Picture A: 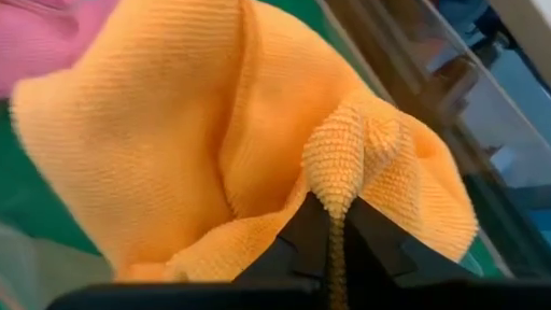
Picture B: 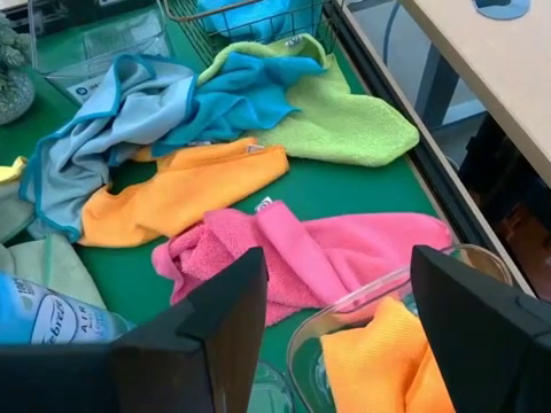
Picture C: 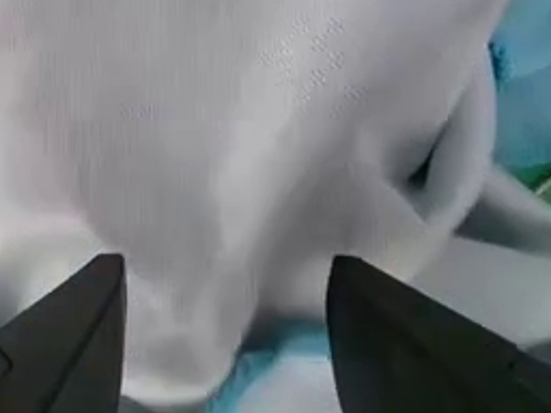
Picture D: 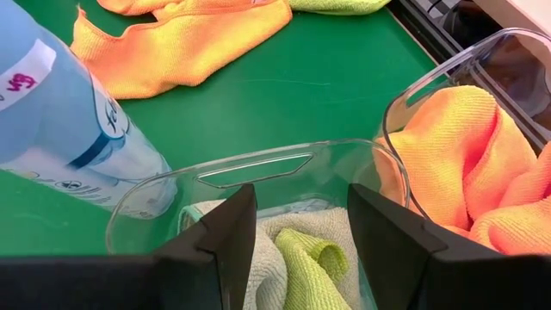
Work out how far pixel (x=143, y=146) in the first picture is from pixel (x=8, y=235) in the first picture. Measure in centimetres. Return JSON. {"estimate_cm": 10}
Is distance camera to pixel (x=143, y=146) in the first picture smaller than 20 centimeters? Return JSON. {"estimate": true}
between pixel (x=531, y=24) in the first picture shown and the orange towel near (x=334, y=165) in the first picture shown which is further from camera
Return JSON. {"estimate": "pixel (x=531, y=24) in the first picture shown"}
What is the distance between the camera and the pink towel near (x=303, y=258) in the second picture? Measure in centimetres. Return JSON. {"estimate_cm": 35}
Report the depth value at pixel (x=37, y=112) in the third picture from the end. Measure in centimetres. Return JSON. {"estimate_cm": 54}
